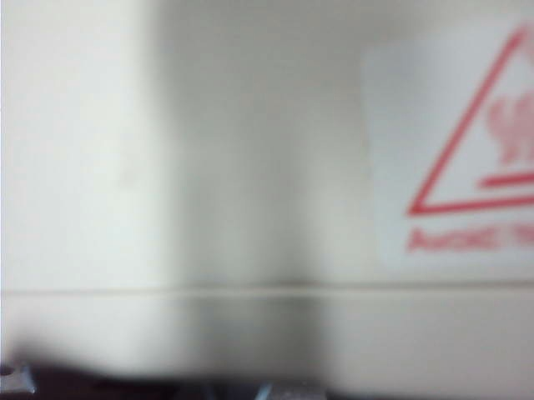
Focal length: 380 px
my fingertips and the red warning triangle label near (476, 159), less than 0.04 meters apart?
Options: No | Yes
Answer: No
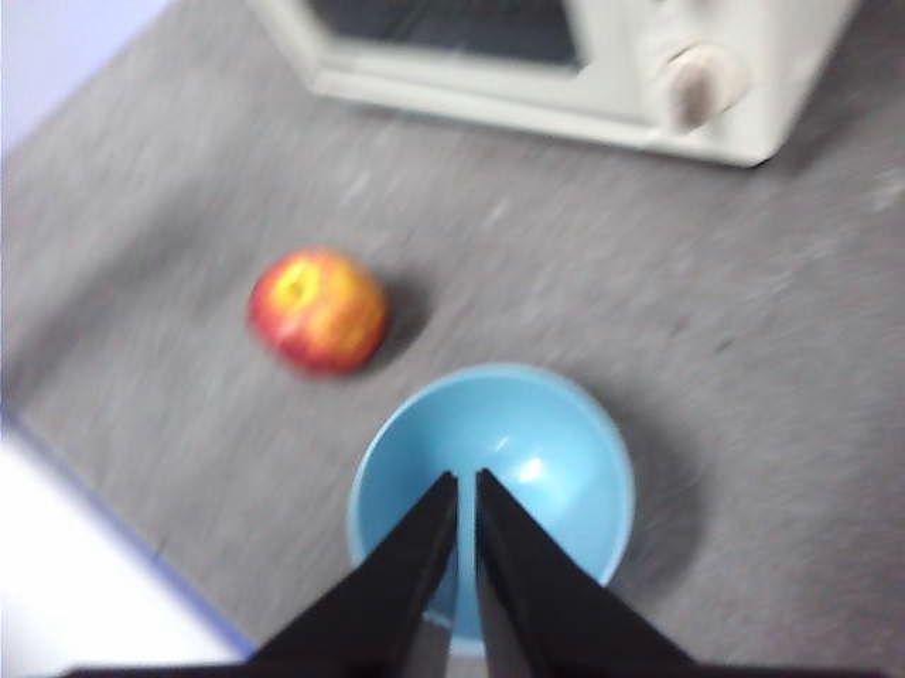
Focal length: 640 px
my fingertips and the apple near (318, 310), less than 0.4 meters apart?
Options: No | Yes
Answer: Yes
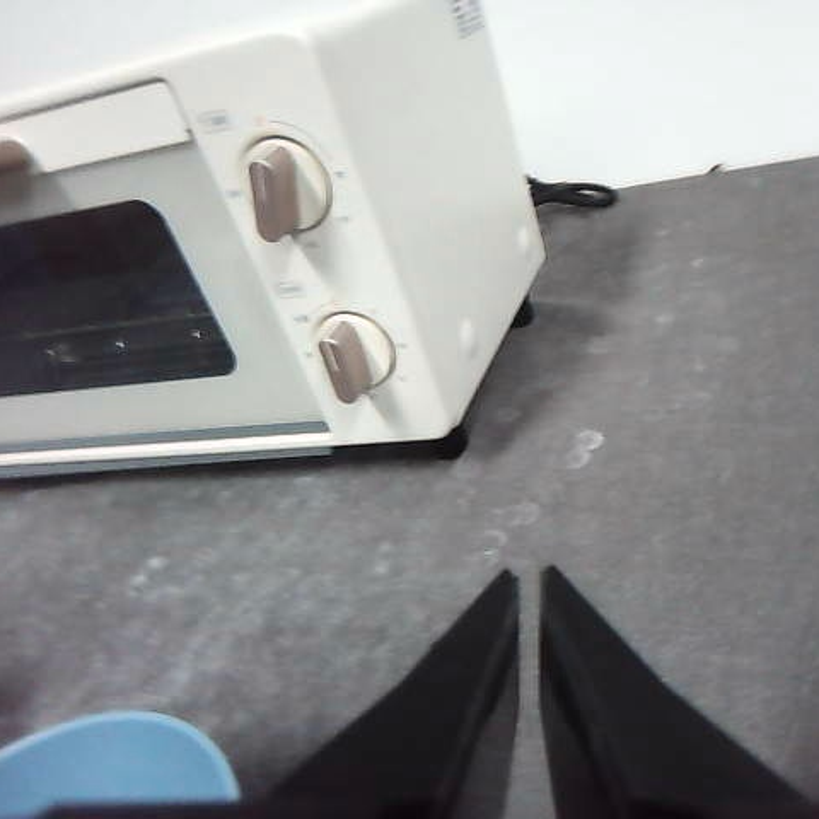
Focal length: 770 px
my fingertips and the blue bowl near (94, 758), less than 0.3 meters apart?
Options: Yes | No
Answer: Yes
